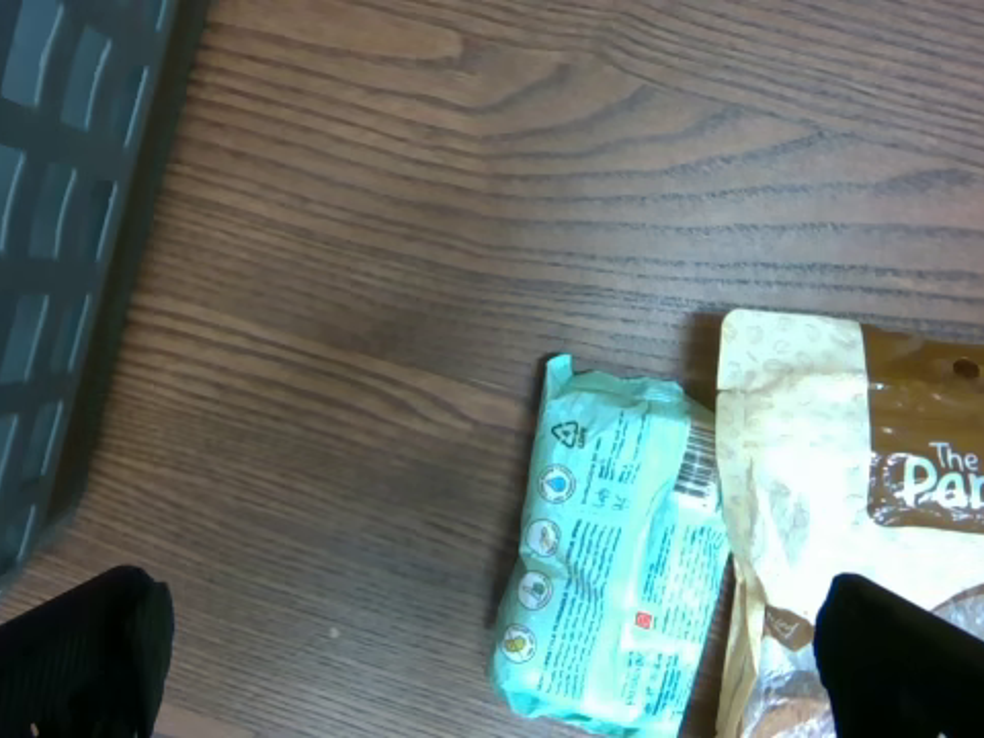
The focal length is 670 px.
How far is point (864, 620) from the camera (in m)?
0.084
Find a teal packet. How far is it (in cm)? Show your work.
Location: (616, 542)
Edge pixels: (521, 532), (724, 571)
Apparent size = sqrt((724 - 521)^2 + (571 - 532)^2) = 207 px
True size ≈ 7.1 cm
Distance from the camera = focal length * true size / apparent size = 670 * 7.1 / 207 = 23.0 cm
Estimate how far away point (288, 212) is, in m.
0.250
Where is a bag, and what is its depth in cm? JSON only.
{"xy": [974, 515], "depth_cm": 18.9}
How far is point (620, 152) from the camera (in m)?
0.239
